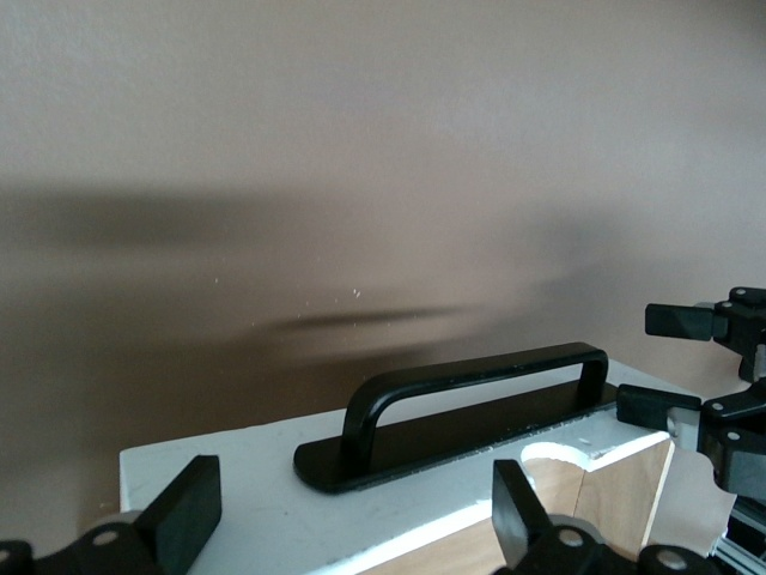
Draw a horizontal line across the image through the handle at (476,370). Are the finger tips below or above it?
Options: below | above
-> below
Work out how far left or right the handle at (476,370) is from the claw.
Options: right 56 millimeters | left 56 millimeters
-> right 56 millimeters
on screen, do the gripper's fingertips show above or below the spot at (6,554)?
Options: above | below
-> above
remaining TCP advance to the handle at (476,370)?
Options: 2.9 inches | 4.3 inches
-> 2.9 inches
